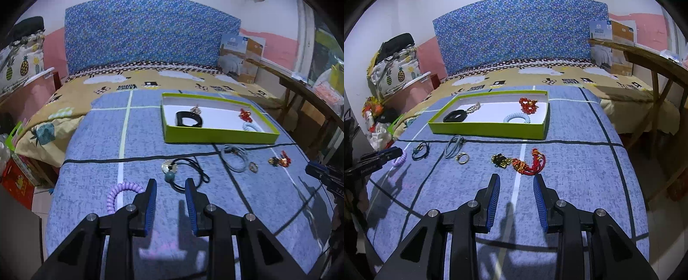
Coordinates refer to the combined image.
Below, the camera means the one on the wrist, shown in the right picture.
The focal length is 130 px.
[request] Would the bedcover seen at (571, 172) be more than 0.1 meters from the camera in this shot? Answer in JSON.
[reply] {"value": true}
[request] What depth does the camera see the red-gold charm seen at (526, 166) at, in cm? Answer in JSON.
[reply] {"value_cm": 18.6}
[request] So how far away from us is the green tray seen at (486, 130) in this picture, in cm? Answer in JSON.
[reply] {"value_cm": 24.6}
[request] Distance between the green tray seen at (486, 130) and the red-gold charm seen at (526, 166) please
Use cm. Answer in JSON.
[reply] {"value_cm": 10.7}
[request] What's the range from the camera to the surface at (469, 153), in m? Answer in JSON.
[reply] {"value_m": 0.227}
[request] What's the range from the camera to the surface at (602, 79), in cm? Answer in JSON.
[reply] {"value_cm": 71.2}
